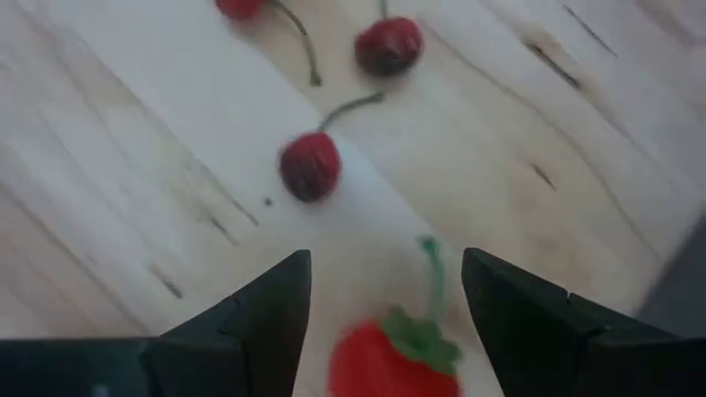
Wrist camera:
The gap between the jaw tips and the small red cherry at column 391, row 43 is about seven centimetres.
